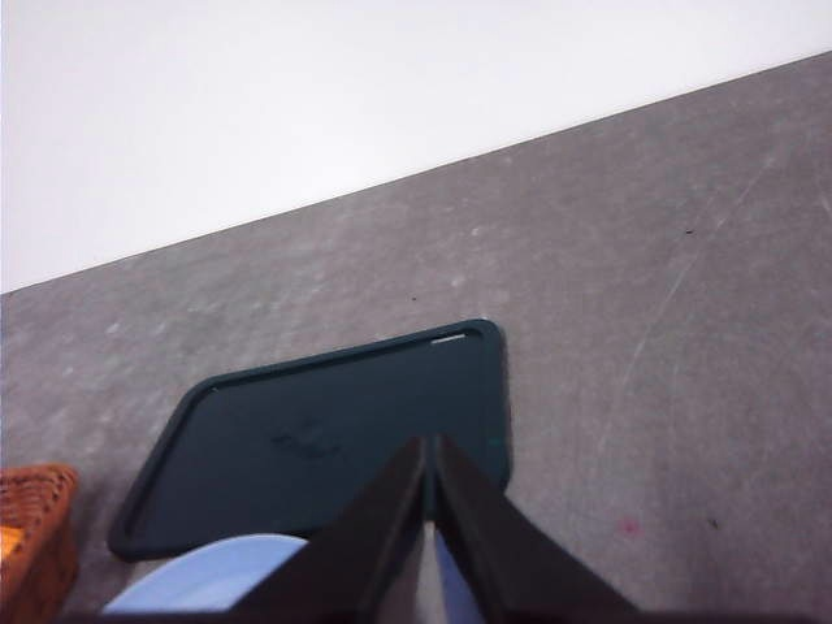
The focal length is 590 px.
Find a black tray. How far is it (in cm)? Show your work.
Position in the image: (264, 449)
Edges: (134, 484), (506, 402)
Span in the image = sqrt((506 - 134)^2 + (484 - 402)^2) = 381 px
Actual span: about 26.8 cm
Distance = focal length * actual span / span in the image = 590 * 26.8 / 381 = 41.5 cm
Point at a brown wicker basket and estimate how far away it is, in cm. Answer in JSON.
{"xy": [39, 571], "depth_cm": 33.1}
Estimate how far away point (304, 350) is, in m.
0.502
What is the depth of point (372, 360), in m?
0.451
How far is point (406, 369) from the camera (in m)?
0.430
